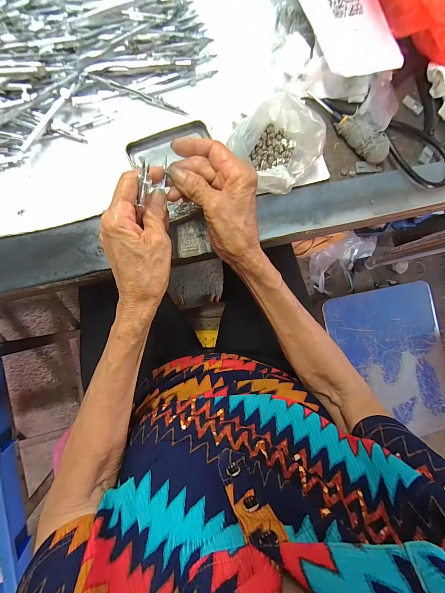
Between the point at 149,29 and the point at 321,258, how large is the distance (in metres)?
0.846

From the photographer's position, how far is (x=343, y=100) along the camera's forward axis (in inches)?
13.91

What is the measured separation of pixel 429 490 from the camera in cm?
18.8

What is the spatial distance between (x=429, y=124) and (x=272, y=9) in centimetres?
24.6

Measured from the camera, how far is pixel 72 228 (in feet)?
0.935

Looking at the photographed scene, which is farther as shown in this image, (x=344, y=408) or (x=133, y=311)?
(x=344, y=408)

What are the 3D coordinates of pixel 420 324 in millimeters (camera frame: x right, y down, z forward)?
(685, 99, 961)

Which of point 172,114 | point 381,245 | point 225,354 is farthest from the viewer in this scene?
point 381,245

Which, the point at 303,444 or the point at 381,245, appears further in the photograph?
the point at 381,245

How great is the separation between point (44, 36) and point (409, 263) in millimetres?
1256

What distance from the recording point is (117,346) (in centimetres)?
23.8

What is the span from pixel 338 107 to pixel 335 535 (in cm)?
43.6

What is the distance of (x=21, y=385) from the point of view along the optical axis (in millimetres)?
893

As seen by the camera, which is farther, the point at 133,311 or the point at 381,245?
the point at 381,245

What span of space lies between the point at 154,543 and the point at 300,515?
107 mm

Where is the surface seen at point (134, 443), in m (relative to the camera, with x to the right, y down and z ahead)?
(-0.087, 0.146, 0.274)

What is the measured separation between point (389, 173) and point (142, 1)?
33.8 centimetres

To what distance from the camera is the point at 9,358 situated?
887 mm

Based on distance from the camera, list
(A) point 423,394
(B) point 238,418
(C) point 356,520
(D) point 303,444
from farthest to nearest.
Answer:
(A) point 423,394, (B) point 238,418, (D) point 303,444, (C) point 356,520

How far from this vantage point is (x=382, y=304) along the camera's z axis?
3.113 feet

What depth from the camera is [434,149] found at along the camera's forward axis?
14.49 inches

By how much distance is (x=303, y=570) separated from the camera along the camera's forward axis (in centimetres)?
14.9

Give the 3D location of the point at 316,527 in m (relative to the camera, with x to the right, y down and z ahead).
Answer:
(0.061, 0.149, 0.179)
